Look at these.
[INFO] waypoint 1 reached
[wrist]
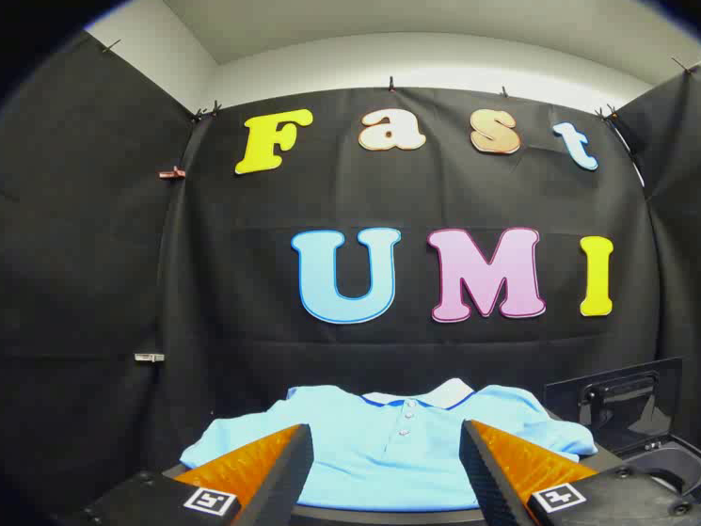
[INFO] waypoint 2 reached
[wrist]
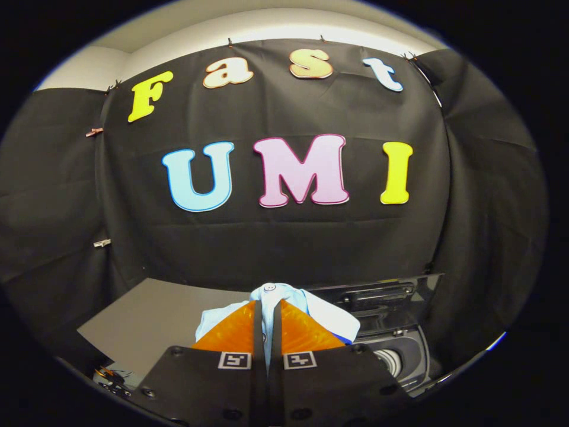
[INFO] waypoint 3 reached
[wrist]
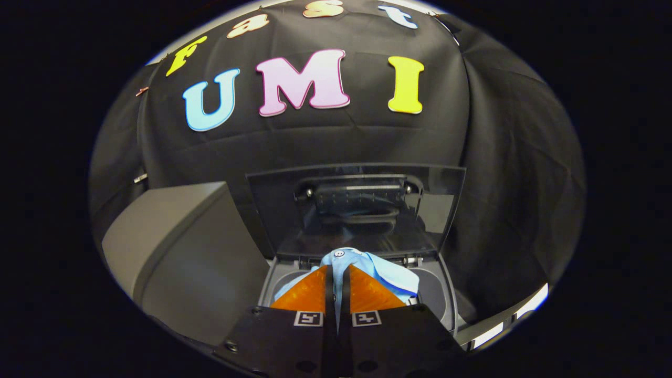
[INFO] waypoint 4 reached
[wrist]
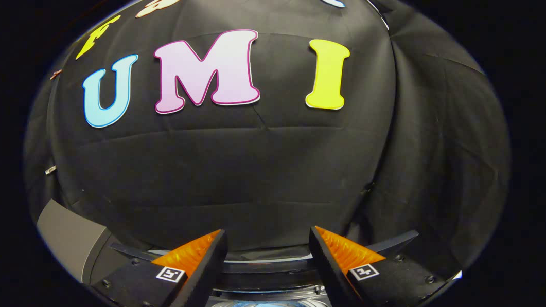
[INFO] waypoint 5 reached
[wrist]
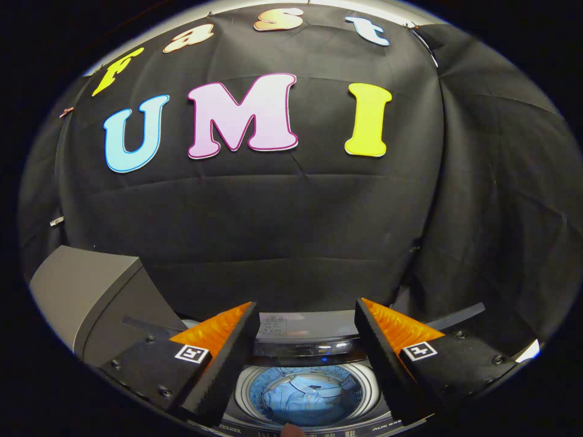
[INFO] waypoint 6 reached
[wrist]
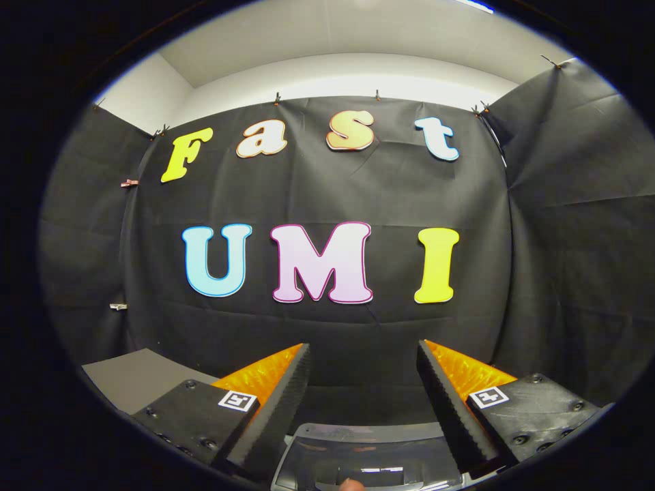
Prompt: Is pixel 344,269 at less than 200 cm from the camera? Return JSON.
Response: {"estimate": true}

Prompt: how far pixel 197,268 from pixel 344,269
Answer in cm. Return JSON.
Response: {"estimate_cm": 59.6}

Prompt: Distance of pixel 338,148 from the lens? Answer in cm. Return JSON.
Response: {"estimate_cm": 82.2}

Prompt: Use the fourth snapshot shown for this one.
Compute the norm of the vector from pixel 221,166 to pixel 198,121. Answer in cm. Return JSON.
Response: {"estimate_cm": 19.6}

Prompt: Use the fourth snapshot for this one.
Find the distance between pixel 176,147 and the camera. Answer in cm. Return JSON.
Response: {"estimate_cm": 51.6}

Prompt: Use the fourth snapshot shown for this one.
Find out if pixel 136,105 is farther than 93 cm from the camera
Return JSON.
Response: {"estimate": false}

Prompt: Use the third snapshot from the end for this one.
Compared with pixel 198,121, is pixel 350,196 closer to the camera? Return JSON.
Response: {"estimate": false}

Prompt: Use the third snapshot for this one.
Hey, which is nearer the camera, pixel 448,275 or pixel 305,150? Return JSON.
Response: {"estimate": "pixel 448,275"}

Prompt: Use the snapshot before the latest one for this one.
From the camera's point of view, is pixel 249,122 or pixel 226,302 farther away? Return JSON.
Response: {"estimate": "pixel 226,302"}

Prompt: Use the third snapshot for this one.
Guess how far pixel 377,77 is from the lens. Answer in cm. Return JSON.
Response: {"estimate_cm": 49.4}

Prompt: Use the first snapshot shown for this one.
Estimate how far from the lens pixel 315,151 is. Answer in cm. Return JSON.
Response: {"estimate_cm": 99.9}

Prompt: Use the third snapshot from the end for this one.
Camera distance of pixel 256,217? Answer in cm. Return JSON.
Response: {"estimate_cm": 65.7}

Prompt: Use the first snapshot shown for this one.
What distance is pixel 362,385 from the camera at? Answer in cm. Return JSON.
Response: {"estimate_cm": 81.1}

